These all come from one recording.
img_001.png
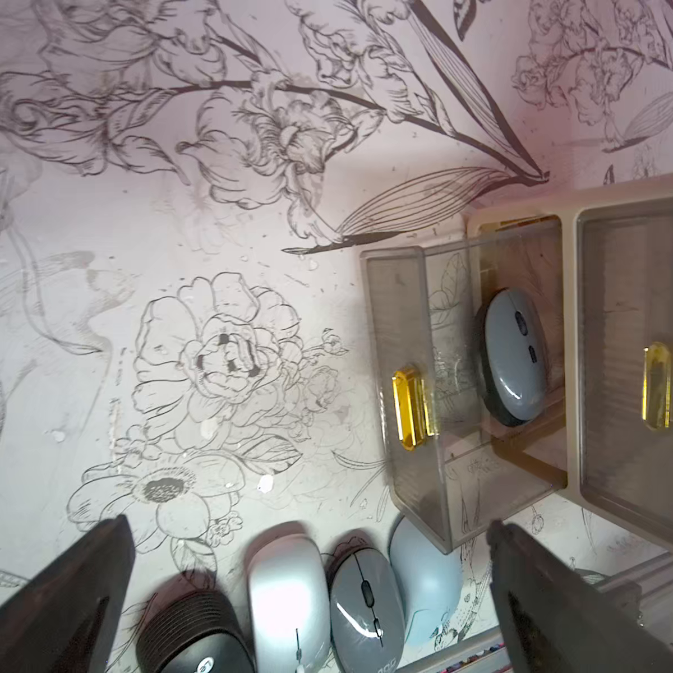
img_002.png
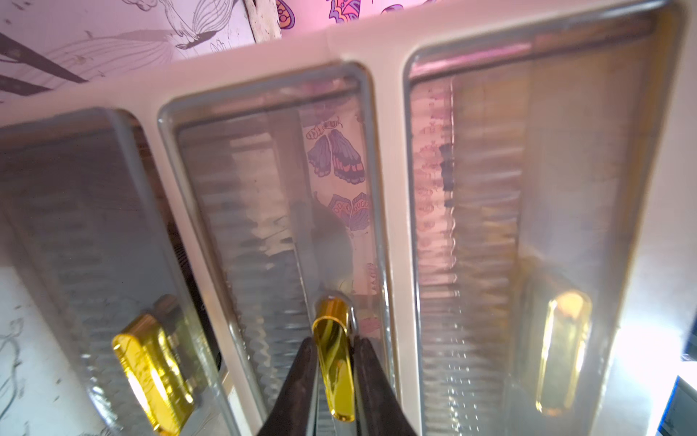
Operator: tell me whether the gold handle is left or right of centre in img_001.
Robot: Right.
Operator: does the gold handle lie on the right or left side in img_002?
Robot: Left.
